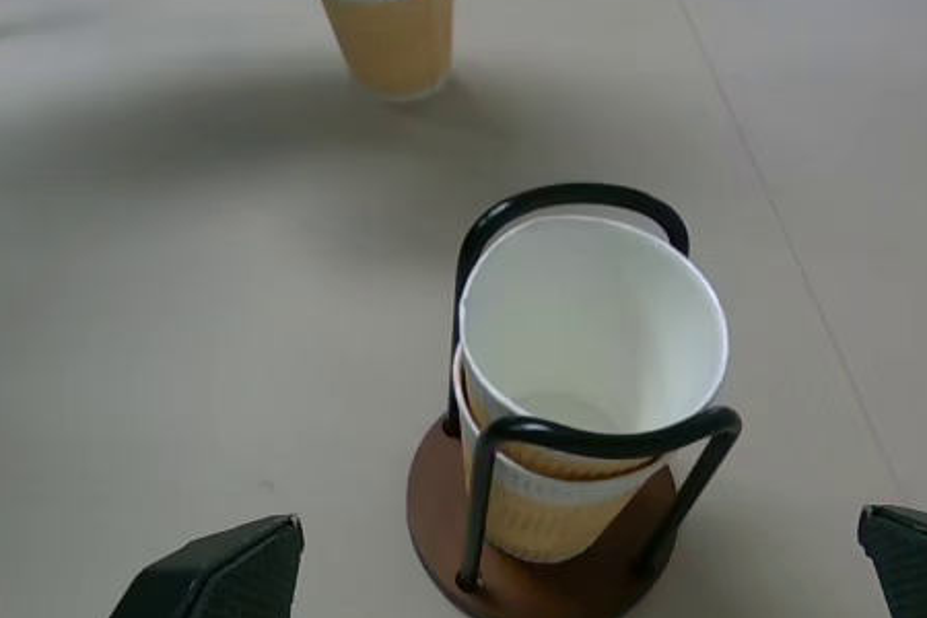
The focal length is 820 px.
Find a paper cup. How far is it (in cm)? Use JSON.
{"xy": [594, 328], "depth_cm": 25.5}
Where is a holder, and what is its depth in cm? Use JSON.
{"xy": [507, 594], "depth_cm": 27.7}
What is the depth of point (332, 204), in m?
0.370
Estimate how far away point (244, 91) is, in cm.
39.9
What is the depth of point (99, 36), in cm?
41.1
